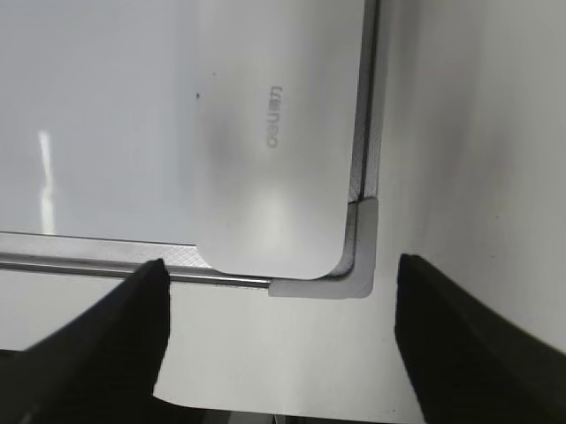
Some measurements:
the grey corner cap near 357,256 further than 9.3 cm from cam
yep
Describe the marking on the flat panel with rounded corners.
Faint grey "deli" lettering with Chinese characters
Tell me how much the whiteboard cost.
I can't tell the whiteboard's price from the photo.
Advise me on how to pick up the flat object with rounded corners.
Slide a fingertip under one of its edges to lift it, then grip it gently by its opposite sides.
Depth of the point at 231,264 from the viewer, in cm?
around 17.7 cm
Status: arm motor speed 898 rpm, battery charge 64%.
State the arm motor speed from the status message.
898 rpm
